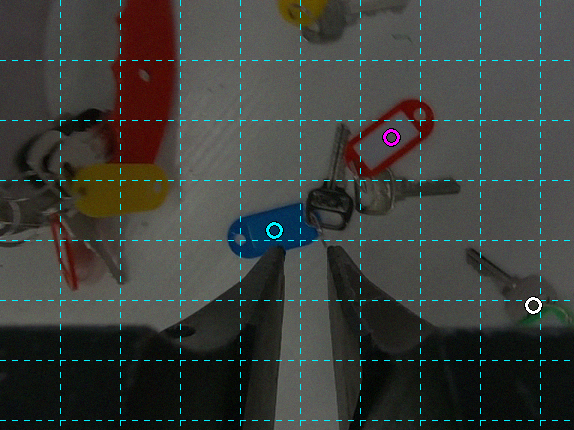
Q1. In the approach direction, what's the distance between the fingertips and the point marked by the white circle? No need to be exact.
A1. 1 centimetre.

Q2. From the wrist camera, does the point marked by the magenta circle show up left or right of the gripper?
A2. Right.

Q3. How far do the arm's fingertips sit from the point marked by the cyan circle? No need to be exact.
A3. 6 centimetres.

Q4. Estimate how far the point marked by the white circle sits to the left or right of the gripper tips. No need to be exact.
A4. Right 12 centimetres.

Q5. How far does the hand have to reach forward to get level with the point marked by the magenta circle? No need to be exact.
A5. 7 centimetres.

